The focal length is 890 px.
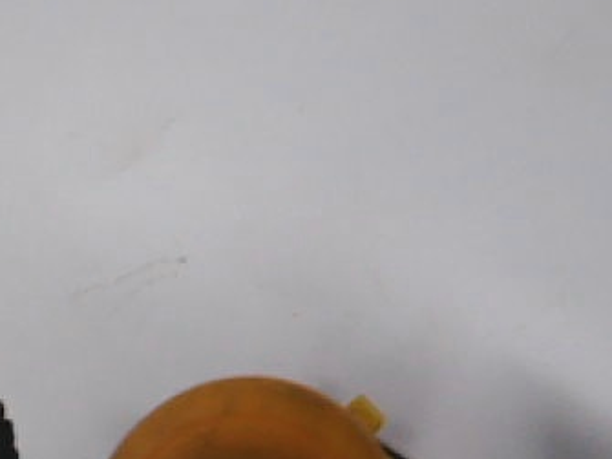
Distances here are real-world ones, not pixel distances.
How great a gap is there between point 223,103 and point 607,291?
91 mm

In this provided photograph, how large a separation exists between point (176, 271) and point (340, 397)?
44 mm

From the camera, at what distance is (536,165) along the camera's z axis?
0.189m

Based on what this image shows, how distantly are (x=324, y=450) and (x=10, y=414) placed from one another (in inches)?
4.05

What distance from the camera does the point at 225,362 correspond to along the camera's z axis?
183 millimetres

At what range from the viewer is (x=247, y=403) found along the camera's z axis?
0.349 feet

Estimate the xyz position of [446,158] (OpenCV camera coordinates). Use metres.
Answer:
(0.030, -0.015, 0.191)

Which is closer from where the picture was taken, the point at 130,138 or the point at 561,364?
the point at 561,364

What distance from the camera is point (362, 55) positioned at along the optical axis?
0.199 m

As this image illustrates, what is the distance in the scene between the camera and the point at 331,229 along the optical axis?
18.9 centimetres

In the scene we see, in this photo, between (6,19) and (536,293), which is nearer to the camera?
(536,293)

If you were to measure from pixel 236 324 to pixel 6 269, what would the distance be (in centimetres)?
5.1

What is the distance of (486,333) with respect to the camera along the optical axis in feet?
0.592

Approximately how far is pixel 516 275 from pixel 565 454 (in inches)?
1.44

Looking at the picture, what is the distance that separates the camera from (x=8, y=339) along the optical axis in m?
0.189

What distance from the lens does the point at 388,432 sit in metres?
0.177

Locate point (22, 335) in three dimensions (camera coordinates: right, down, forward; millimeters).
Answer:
(-59, 22, 188)

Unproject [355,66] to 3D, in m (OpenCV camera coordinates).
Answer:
(0.011, -0.036, 0.198)

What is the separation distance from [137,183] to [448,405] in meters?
0.081

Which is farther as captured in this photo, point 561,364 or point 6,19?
point 6,19

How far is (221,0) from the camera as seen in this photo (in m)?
0.205
